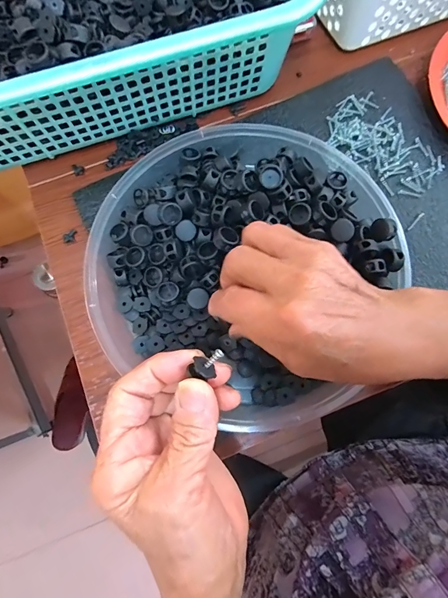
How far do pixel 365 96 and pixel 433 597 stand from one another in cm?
39.1

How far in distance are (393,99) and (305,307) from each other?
0.276 meters

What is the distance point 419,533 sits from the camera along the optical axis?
26.9 centimetres

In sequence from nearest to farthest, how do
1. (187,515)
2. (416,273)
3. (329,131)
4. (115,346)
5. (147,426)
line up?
(187,515)
(147,426)
(115,346)
(416,273)
(329,131)

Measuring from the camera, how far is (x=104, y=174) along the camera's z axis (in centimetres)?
32.8

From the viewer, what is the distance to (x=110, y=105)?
0.924 ft

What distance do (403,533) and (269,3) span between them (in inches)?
17.27

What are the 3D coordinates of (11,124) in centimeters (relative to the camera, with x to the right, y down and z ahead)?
(-16.5, -13.5, 26.9)

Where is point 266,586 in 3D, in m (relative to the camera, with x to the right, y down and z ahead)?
(0.036, 0.246, 0.298)

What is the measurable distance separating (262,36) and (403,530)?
396 millimetres

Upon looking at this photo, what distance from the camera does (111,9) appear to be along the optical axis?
275 mm

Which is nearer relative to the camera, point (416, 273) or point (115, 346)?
point (115, 346)

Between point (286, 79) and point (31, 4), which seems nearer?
point (31, 4)

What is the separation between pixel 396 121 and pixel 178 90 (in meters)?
0.201

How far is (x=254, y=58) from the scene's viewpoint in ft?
0.936

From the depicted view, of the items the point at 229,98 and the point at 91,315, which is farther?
the point at 229,98

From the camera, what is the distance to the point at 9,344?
30.08 inches

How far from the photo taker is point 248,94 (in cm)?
33.0

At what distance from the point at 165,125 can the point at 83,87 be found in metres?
0.087

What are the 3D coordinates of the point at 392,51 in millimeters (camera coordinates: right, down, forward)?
(175, -257, 360)

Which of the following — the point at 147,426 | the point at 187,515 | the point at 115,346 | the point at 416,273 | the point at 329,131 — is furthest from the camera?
the point at 329,131

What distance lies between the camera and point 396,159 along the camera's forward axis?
0.313 metres

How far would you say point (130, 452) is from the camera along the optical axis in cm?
16.6
